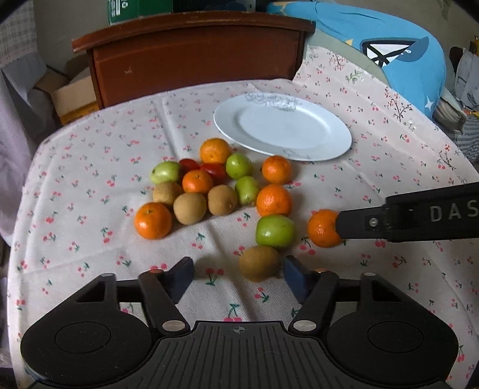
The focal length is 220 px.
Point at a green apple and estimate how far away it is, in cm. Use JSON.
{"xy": [238, 164], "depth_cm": 21.1}
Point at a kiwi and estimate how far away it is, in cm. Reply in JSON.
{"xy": [190, 206], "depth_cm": 18.5}
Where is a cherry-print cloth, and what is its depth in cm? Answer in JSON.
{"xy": [87, 185], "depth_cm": 22.2}
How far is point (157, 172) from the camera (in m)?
0.210
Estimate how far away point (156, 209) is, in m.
0.176
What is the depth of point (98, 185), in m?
0.223
